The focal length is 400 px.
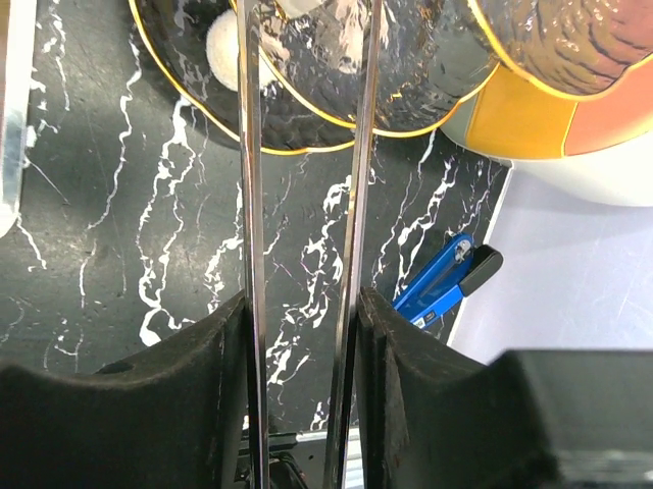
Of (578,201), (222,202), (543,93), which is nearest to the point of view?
(543,93)

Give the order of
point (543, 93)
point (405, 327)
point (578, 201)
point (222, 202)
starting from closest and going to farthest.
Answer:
point (405, 327) < point (543, 93) < point (222, 202) < point (578, 201)

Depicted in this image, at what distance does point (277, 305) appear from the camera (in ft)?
1.275

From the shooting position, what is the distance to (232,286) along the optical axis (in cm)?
35.9

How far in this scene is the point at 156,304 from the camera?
328mm

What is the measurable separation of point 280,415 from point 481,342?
0.998 ft

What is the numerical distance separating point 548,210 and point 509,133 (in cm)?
27.1

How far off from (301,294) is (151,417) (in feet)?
1.137

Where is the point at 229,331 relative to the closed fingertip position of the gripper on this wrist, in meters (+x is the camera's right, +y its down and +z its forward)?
(-0.017, 0.004, -0.049)

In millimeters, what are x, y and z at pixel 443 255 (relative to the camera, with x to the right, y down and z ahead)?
(139, 8, 482)

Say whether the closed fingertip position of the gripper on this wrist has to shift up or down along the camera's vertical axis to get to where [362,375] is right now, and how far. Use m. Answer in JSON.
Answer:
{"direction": "down", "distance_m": 0.023}

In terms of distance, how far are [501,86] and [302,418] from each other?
38.0 cm

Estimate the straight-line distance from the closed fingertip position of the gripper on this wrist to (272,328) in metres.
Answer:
0.256

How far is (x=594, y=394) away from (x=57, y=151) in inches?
12.55

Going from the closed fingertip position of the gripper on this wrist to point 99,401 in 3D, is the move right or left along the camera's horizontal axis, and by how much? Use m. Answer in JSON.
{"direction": "left", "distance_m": 0.018}

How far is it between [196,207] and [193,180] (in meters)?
0.021

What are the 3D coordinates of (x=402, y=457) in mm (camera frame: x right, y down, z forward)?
(13, 38, 71)

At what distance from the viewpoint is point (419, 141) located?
0.423 metres

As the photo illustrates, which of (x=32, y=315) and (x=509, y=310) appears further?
(x=509, y=310)

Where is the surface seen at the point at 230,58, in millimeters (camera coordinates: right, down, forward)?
(-70, -136, 286)

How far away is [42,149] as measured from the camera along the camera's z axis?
26.1cm

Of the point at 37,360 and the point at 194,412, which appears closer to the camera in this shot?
the point at 194,412

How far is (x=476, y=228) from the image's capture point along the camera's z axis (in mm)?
511

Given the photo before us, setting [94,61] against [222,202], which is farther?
[222,202]

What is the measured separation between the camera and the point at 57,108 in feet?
0.852

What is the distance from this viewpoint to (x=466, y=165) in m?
0.470

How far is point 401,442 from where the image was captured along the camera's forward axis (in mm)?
71
